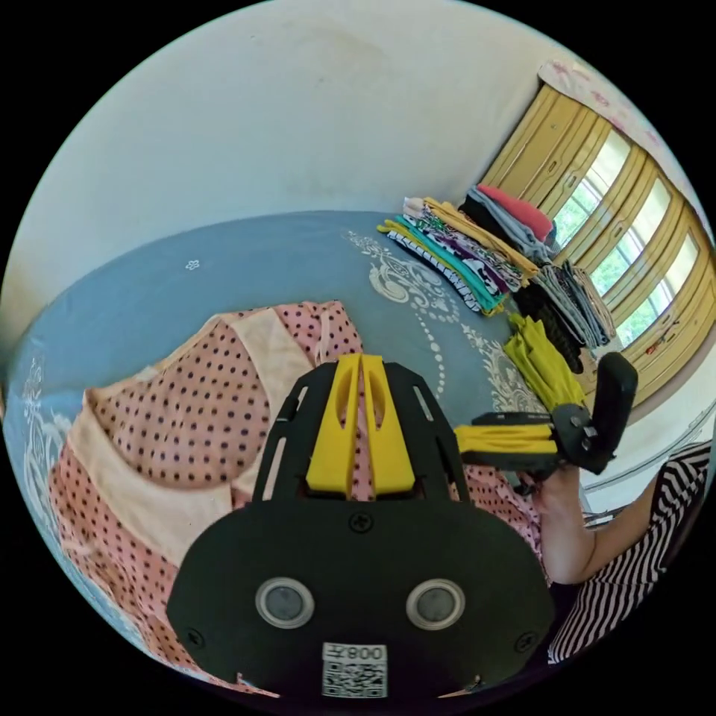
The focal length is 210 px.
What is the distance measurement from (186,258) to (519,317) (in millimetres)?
837

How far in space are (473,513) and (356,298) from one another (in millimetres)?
337

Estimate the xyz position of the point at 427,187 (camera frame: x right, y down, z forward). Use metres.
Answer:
(0.293, -0.781, 0.699)

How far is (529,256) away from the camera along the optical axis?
616mm

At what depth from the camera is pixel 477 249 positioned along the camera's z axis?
408 mm

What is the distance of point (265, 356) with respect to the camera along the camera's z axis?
0.696 ft

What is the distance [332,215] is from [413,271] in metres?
0.29

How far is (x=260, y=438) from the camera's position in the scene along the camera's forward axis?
0.17 m

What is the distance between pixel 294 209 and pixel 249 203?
0.423 ft

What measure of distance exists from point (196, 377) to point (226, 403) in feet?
0.14

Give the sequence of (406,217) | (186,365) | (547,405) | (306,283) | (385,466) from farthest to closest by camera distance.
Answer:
(406,217) → (547,405) → (306,283) → (186,365) → (385,466)

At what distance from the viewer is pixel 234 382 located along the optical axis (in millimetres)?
189

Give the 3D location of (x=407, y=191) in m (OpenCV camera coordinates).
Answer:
(0.185, -0.695, 0.658)

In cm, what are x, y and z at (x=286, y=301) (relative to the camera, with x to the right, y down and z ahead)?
(-10.7, -9.0, 28.1)

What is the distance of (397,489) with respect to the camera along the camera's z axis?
0.06 meters

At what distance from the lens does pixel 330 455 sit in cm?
7.0

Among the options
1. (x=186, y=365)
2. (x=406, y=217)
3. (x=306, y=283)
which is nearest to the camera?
(x=186, y=365)

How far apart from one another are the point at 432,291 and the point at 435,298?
2.7 centimetres

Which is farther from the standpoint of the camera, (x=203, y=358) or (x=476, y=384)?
(x=476, y=384)

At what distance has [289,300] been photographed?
0.929 feet

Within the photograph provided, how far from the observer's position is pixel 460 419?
0.28 meters

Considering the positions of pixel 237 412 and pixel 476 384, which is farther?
pixel 476 384

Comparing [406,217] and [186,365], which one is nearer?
[186,365]
